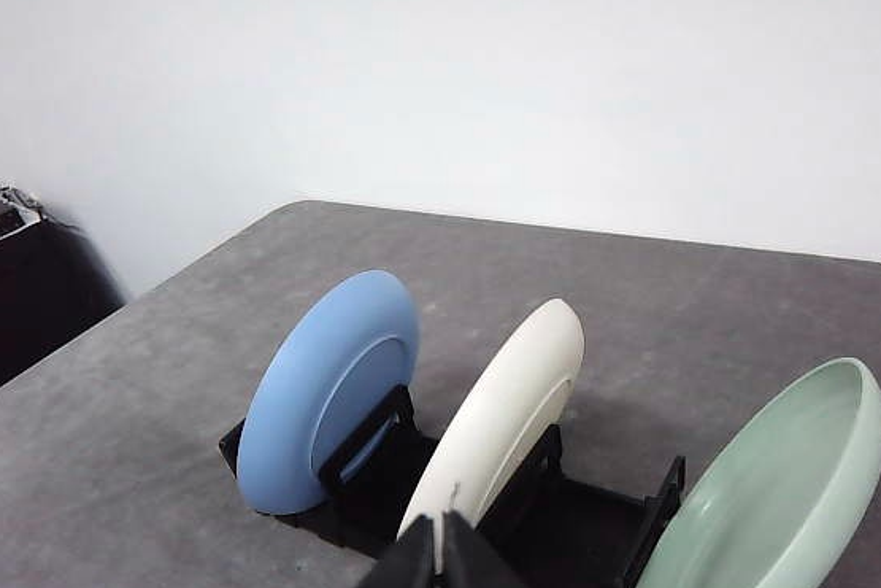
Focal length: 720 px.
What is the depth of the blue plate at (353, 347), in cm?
50.3
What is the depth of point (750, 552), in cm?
40.5
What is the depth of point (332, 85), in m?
0.94
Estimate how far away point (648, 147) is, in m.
0.75
